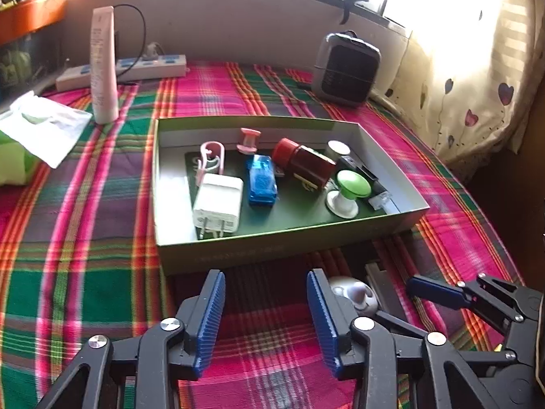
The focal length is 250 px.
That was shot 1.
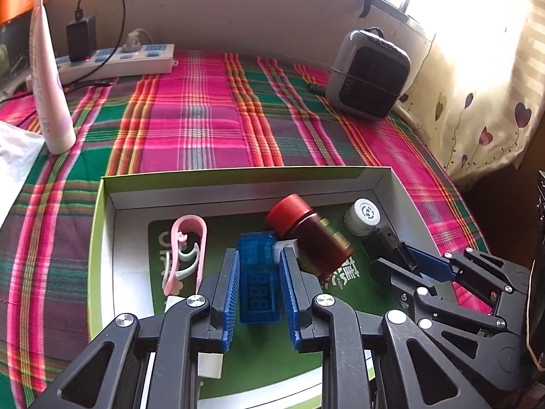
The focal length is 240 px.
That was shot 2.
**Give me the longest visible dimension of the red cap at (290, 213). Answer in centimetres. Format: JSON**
{"answer_cm": 3}

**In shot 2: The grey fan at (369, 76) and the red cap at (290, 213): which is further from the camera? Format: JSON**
{"answer": "grey fan"}

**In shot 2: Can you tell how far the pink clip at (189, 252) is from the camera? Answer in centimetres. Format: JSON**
{"answer_cm": 13}

